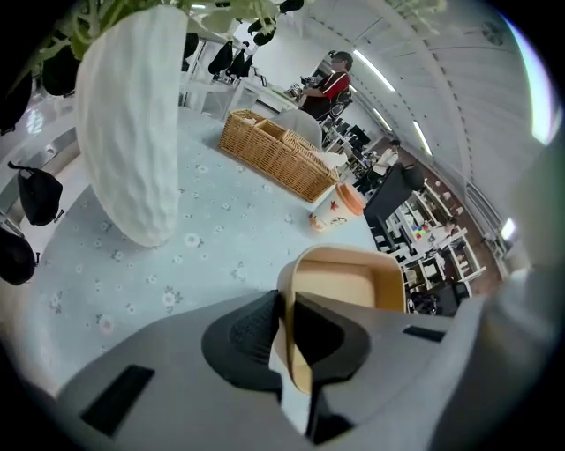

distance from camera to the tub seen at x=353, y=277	16 centimeters.
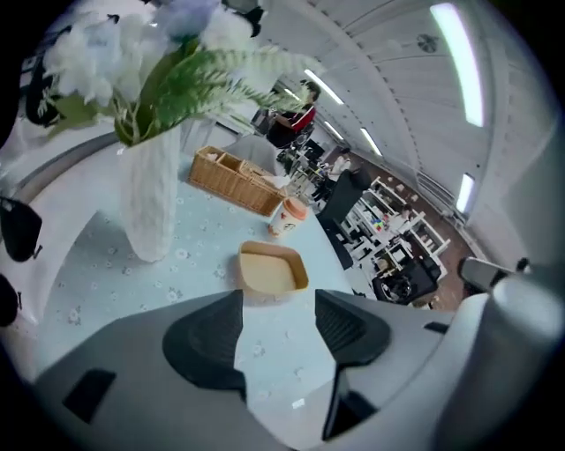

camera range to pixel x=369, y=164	451 centimeters.
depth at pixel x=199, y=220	29 centimeters.
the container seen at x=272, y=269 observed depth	32 centimeters.
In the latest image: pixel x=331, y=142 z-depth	554 centimeters.
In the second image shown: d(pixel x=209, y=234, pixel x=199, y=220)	5 centimeters.
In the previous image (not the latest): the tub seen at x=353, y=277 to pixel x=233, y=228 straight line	19 centimeters.
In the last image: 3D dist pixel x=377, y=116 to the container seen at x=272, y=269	439 centimeters.
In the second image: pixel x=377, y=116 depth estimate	241 centimeters.
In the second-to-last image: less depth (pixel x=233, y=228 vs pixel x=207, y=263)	Pixel x=207, y=263.
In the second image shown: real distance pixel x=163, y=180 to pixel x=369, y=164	622 centimeters.
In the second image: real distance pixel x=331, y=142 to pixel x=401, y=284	649 centimeters.
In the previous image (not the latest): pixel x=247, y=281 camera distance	18 centimeters.
